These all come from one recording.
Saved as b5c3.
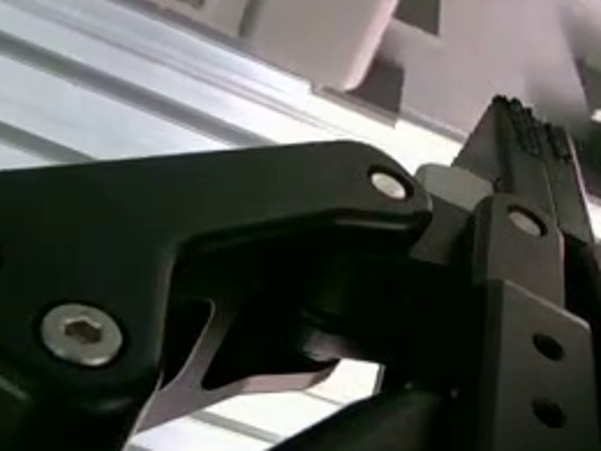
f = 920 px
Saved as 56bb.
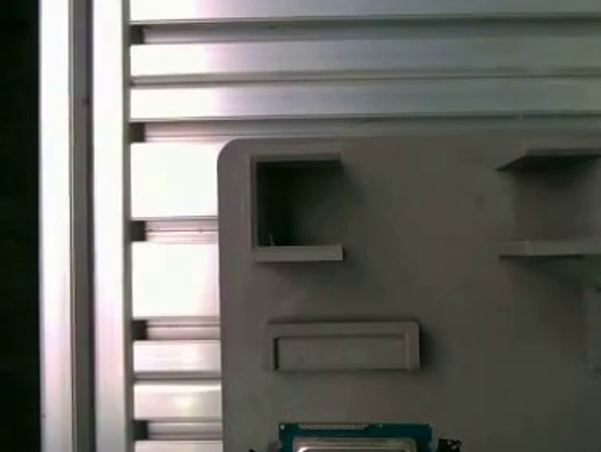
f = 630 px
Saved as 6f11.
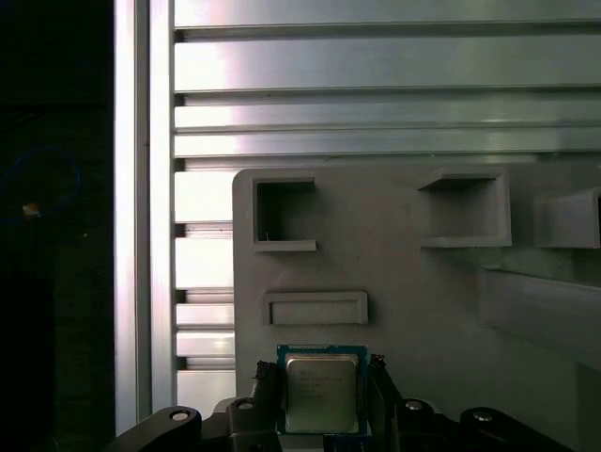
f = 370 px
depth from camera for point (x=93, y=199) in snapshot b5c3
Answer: About 0.094 m
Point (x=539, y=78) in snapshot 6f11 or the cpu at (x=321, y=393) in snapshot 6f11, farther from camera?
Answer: Point (x=539, y=78) in snapshot 6f11
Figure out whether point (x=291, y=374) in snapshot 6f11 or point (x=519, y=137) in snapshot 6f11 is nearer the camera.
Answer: Point (x=291, y=374) in snapshot 6f11
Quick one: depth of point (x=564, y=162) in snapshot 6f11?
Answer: About 0.217 m
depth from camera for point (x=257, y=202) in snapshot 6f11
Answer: About 0.183 m
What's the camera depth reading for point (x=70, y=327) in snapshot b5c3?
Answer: About 0.080 m
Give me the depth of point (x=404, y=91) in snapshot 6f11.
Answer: About 0.226 m
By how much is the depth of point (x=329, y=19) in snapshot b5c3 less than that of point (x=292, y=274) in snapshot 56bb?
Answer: 0.047 m
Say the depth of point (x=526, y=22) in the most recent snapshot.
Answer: About 0.225 m
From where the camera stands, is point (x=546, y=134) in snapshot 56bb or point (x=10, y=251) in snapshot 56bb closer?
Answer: Point (x=546, y=134) in snapshot 56bb
